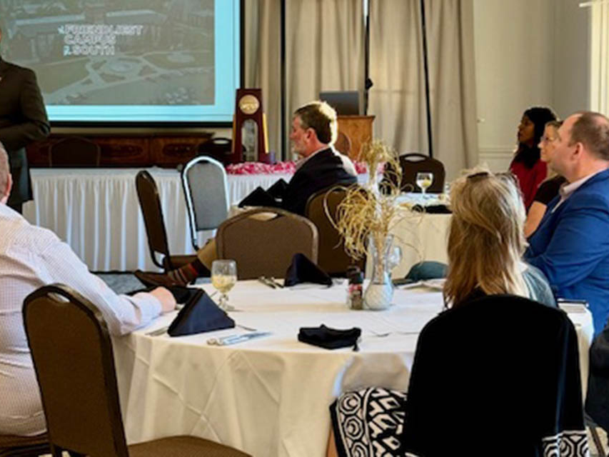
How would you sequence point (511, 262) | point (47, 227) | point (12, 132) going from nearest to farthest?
point (511, 262) → point (12, 132) → point (47, 227)

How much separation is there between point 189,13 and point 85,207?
3111 millimetres

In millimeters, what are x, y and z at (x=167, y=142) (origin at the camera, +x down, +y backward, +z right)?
(-784, -11269, -1249)

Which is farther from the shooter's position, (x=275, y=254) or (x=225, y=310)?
(x=275, y=254)

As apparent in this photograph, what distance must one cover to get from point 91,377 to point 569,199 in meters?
2.08

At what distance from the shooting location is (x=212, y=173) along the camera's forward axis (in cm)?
757

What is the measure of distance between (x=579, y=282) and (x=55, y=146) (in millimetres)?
7368

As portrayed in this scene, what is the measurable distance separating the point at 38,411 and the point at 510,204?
4.85ft

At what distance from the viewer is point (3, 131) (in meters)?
5.91

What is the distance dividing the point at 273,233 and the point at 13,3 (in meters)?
7.39

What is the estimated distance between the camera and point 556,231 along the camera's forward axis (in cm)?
430

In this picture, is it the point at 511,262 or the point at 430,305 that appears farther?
the point at 430,305

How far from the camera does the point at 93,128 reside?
1164 cm

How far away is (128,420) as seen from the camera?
357 centimetres

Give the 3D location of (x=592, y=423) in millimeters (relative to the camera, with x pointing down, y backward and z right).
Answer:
(599, -3773, 884)

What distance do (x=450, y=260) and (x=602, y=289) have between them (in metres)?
1.59

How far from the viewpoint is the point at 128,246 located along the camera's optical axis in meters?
9.13

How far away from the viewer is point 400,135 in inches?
452

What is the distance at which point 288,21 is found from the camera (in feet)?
37.5

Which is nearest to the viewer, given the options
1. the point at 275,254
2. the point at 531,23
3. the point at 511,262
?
the point at 511,262

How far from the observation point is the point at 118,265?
9169mm

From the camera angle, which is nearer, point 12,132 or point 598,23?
point 12,132

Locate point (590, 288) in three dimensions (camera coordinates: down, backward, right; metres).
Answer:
(0.21, -4.29, 1.00)
